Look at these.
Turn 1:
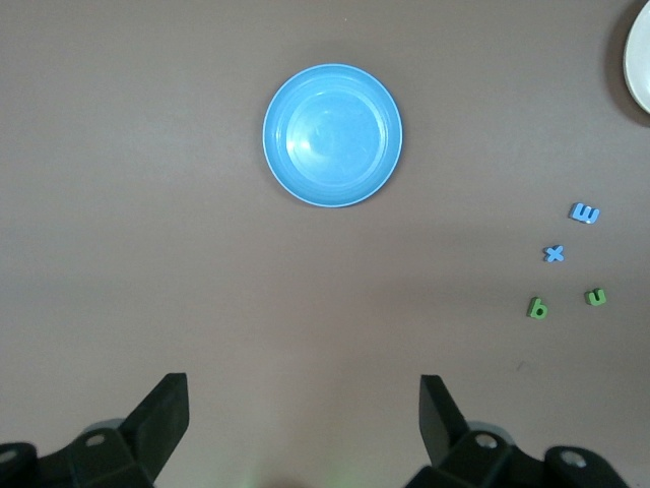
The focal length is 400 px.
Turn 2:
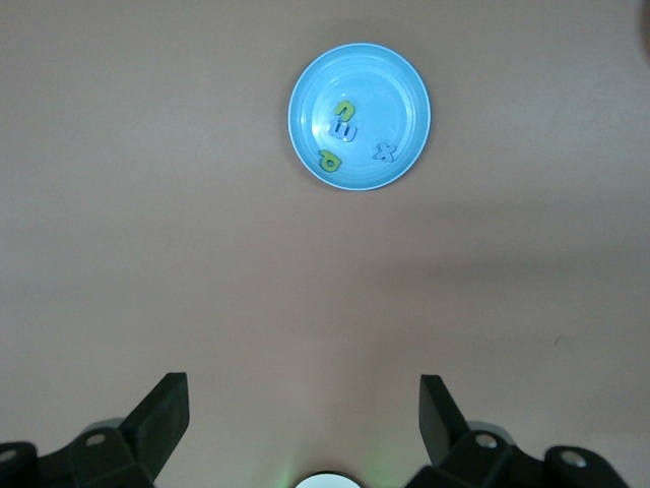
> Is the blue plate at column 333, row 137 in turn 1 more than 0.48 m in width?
no
